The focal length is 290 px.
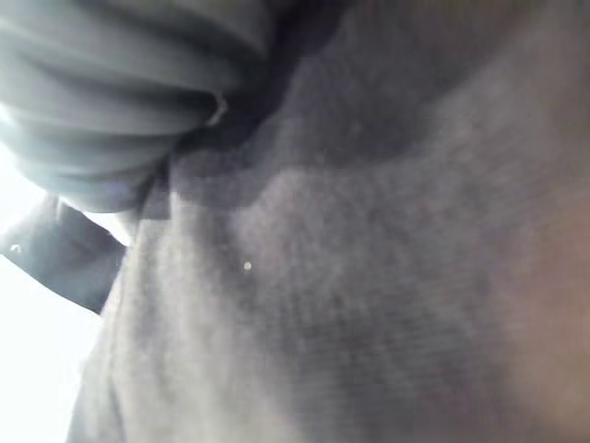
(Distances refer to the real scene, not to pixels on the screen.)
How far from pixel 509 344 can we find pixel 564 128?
5.0 cm

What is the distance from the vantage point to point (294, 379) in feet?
0.243

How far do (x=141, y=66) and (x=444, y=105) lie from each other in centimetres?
7.8

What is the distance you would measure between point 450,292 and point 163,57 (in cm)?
8.1

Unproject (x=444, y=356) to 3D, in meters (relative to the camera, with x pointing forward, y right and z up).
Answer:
(0.063, 0.036, -0.026)

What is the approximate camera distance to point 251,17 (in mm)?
62

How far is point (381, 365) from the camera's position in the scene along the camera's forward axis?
6.8cm

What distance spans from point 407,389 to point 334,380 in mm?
16

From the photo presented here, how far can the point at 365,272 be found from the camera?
76 millimetres

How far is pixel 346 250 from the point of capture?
0.080 metres

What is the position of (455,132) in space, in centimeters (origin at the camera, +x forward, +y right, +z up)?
(7.8, 4.7, 2.7)

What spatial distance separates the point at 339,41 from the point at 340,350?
73 millimetres

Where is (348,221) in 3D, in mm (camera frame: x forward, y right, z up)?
(81, 19, 4)

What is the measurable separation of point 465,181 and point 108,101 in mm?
86

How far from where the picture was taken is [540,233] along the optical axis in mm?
63

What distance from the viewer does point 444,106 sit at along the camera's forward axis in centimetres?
8.1

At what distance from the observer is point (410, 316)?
6.9 centimetres

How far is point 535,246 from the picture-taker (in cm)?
6.3
